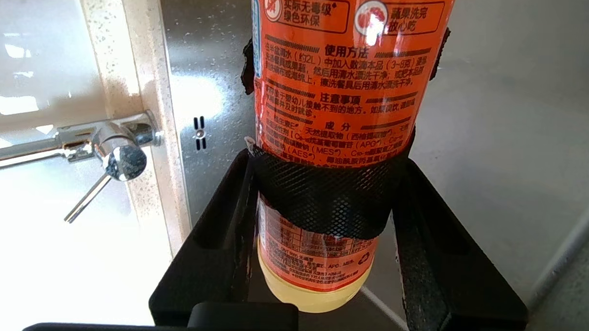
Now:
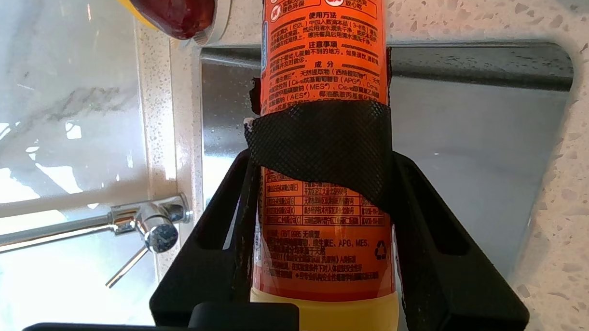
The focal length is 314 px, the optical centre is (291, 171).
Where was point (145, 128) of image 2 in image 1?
[88, 24]
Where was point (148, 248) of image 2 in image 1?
[112, 177]
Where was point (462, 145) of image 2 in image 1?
[508, 27]
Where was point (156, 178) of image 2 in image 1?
[114, 93]
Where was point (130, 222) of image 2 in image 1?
[85, 146]
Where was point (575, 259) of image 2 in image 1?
out of view
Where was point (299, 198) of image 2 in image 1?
moved
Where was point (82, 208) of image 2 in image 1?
[23, 131]
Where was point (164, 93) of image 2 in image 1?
out of view
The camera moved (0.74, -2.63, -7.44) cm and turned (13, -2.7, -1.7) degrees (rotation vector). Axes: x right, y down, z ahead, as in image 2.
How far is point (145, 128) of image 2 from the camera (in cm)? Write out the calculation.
In image 1: (88, 24)
Lens distortion: small
Corrected for the turn = (88, 24) rotated by (-13, 2.7, 1.7) degrees = (125, 101)
Disparity in y = 101 - 128 = -27 px
Pixels from centre = 101 - 171 = -70 px
Depth = (focal length * move down - pixels from centre * move ahead) / disparity = (314 * (-2.63) - (-70) * (-7.44)) / (-27) = (-825.82 - 520.8) / (-27) = -1346.62 / (-27) = 49.9 cm
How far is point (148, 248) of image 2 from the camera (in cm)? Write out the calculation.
In image 1: (112, 177)
Lens distortion: small
Corrected for the turn = (112, 177) rotated by (-13, 2.7, 1.7) degrees = (125, 244)
Disparity in x = 125 - 148 = -23 px
Pixels from centre = 125 - 291 = -166 px
Depth = (focal length * move right - pixels from centre * move ahead) / disparity = (314 * 0.74 - (-166) * (-7.44)) / (-23) = (232.36 - 1235.04) / (-23) = -1002.68 / (-23) = 43.6 cm
